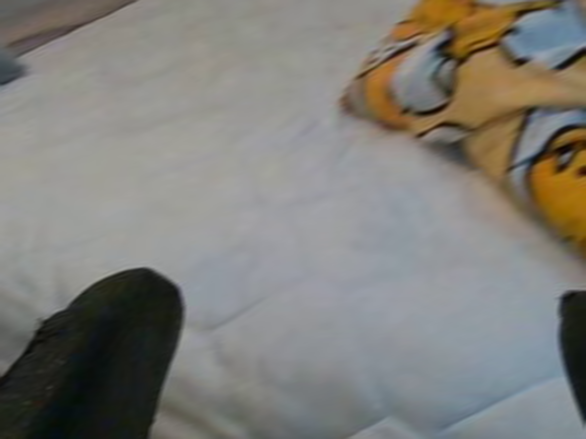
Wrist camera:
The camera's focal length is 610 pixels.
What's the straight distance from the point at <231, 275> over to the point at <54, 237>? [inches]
About 8.4 inches
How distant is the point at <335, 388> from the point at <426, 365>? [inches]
About 2.4 inches
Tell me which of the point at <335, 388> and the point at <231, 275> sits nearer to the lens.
The point at <335, 388>
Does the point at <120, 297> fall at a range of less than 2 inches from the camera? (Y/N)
N
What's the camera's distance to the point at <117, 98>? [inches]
About 33.6 inches
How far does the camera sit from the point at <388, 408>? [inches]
About 14.1 inches
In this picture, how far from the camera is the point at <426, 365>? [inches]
About 14.0 inches
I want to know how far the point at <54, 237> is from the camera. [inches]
About 22.9 inches
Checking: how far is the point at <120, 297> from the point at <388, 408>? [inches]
About 11.8 inches
